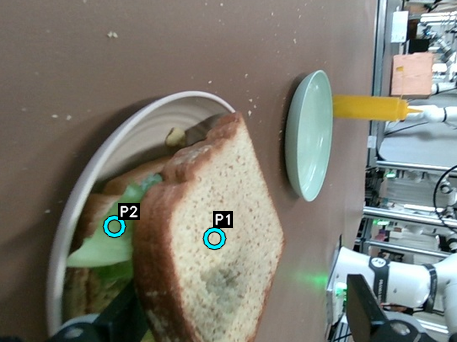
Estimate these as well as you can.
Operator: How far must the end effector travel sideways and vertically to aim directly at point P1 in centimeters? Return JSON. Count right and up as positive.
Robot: {"right_cm": -1.8, "up_cm": 2.2}
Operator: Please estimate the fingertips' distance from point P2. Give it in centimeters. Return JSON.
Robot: {"value_cm": 7.0}
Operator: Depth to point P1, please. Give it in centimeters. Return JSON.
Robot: {"value_cm": 16.3}
